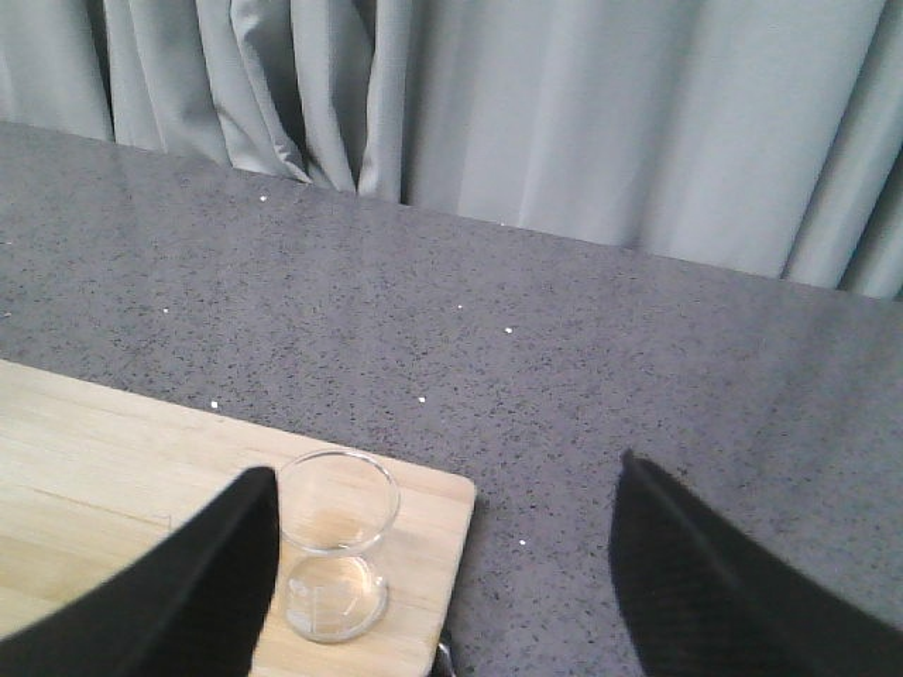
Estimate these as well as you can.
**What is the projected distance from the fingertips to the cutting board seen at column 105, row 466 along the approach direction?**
about 19.0 centimeters

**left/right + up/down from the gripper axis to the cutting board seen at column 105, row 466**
16.5 centimeters to the left, 10.9 centimeters down

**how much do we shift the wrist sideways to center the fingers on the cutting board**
16.5 centimeters to the left

